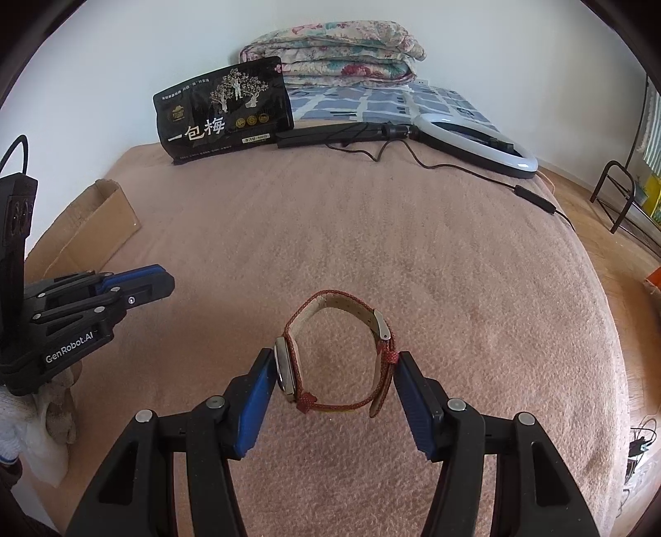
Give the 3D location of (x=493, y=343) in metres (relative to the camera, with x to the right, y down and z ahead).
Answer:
(0.112, 0.039, 0.148)

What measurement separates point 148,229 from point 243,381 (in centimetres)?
26.9

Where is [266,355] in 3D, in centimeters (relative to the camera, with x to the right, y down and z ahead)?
(-2.9, 3.0, 10.6)

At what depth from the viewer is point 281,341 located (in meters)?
0.110

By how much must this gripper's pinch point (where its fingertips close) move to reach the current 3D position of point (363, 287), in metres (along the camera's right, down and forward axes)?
(0.021, -0.036, 0.052)

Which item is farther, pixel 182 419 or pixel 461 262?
pixel 461 262

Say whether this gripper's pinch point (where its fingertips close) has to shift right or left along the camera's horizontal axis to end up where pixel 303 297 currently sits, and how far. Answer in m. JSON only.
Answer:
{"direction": "left", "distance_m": 0.021}

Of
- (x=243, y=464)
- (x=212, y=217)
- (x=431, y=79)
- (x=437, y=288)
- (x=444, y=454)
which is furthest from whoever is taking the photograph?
(x=431, y=79)

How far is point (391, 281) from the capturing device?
18.4 centimetres

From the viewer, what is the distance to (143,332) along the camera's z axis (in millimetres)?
162

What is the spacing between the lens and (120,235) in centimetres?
22.4

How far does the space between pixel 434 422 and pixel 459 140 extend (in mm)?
389

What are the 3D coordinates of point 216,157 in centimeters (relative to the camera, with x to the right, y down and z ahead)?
(-19.5, -21.9, 35.6)

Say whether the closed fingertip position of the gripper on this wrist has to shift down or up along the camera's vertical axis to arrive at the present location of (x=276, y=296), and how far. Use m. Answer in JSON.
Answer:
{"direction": "up", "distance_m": 0.029}

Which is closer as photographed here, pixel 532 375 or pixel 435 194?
pixel 532 375

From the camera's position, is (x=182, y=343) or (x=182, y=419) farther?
(x=182, y=343)

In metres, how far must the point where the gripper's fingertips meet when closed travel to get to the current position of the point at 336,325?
0.036

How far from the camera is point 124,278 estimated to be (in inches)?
5.04

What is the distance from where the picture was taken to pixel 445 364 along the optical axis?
142 millimetres

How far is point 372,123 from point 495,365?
37.3 cm

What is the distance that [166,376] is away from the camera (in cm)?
14.2

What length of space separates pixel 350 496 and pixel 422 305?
0.430 feet

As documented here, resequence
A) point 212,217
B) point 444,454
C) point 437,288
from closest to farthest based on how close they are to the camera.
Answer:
point 444,454
point 437,288
point 212,217

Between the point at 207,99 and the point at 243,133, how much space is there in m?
0.095

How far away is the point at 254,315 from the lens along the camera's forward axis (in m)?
0.170

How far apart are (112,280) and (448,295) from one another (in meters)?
0.237

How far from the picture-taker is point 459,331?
156 millimetres
